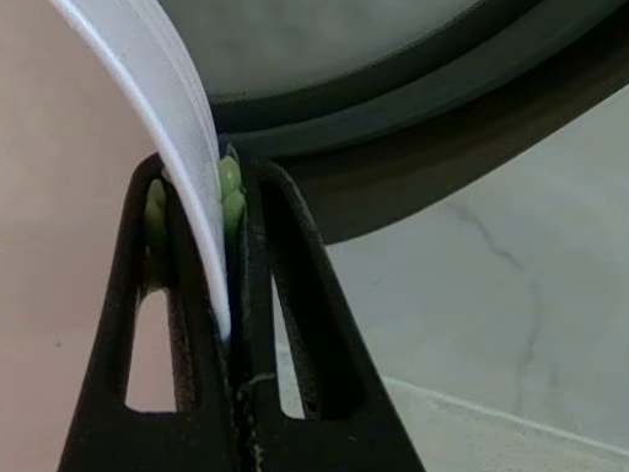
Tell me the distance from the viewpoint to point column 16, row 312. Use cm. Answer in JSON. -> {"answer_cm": 18.8}
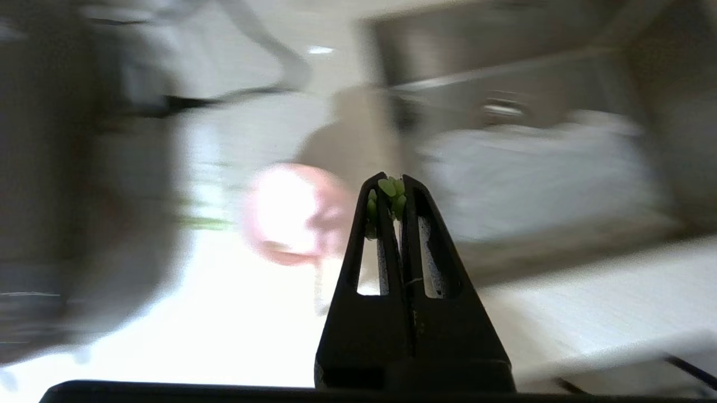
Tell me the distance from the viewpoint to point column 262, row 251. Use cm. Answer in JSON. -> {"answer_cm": 46.8}
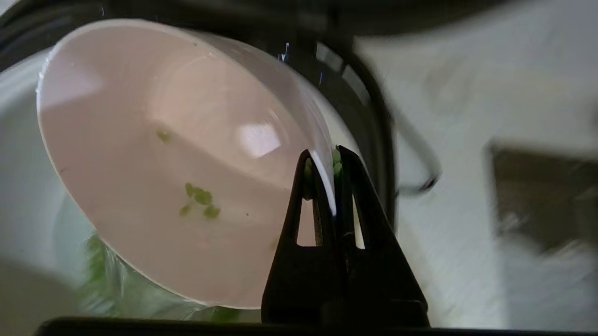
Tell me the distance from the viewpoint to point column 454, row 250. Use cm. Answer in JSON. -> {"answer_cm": 39.2}
